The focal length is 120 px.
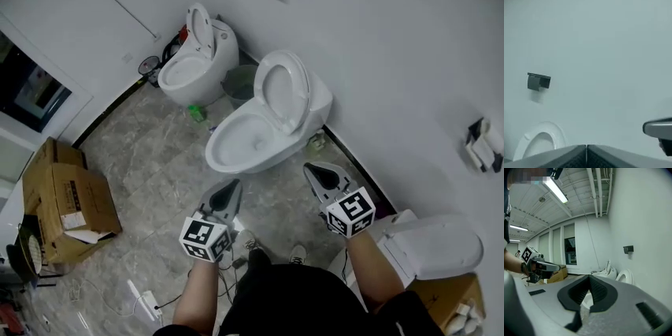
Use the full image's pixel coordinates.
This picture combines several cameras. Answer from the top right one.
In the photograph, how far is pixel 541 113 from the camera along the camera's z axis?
1.007 m

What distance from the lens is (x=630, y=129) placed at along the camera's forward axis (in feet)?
2.586

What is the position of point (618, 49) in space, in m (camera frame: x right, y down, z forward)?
(0.222, -0.252, 0.871)

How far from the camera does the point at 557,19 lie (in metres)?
1.063

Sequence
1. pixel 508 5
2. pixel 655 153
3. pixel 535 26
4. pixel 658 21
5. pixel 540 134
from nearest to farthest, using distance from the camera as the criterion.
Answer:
pixel 540 134
pixel 655 153
pixel 658 21
pixel 535 26
pixel 508 5

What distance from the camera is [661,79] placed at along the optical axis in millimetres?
763

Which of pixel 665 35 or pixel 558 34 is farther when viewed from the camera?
pixel 558 34

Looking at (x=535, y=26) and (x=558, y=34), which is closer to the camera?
(x=558, y=34)

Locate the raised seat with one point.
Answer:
[540, 140]

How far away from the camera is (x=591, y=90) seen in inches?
35.31

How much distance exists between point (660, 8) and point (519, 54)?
1.387 meters

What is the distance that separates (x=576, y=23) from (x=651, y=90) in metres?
0.806

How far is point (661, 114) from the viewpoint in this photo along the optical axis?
0.739 m

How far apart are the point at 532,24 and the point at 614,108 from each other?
1.163 m

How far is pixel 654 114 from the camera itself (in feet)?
2.473

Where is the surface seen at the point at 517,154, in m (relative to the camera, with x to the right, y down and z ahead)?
(-0.432, 0.439, 0.629)

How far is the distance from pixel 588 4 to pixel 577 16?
0.512ft

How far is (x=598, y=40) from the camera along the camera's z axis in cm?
92.2
